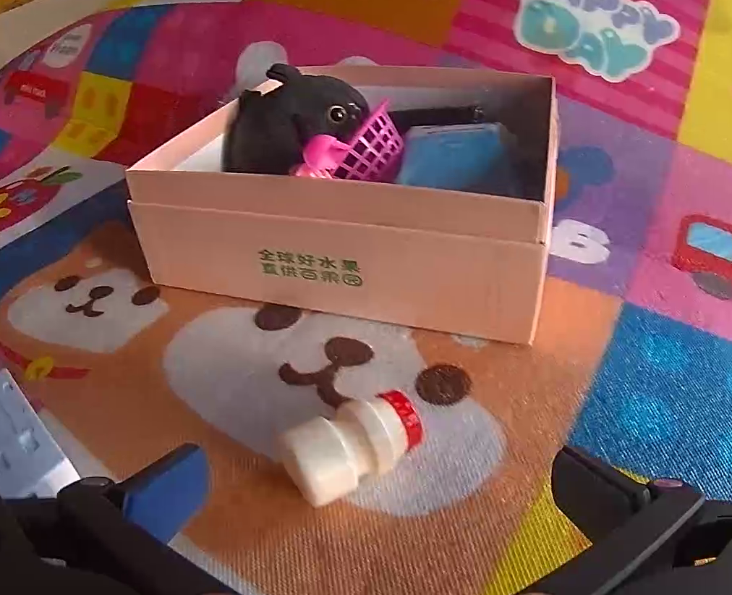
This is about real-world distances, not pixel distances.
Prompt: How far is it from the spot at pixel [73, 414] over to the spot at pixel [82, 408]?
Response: approximately 0.5 cm

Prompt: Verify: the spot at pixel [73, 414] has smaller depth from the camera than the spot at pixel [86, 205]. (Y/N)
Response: Y

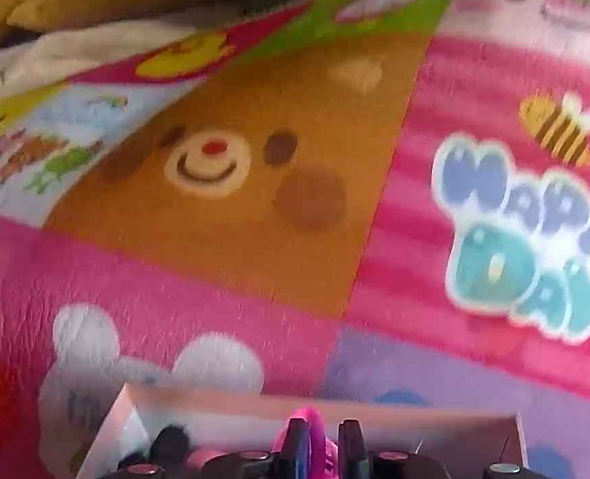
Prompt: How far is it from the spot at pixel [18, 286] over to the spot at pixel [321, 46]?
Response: approximately 25.6 cm

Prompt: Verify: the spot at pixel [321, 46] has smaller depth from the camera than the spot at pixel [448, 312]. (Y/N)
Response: N

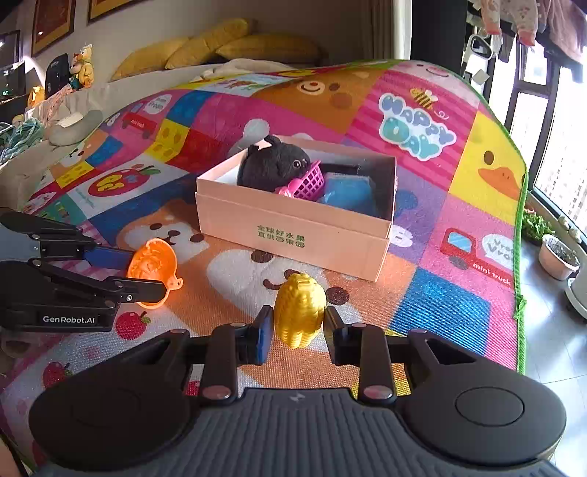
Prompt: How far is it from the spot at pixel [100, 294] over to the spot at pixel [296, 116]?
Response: approximately 40.9 cm

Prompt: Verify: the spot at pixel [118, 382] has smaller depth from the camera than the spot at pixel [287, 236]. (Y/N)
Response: Y

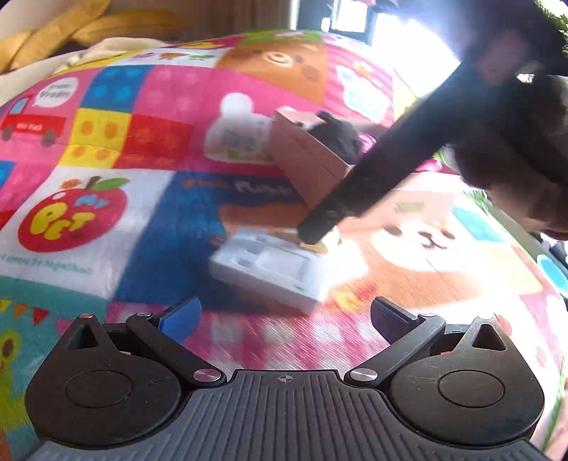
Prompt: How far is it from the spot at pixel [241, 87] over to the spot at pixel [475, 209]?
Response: approximately 44.9 cm

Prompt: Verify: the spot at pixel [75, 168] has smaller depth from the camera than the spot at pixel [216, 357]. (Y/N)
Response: N

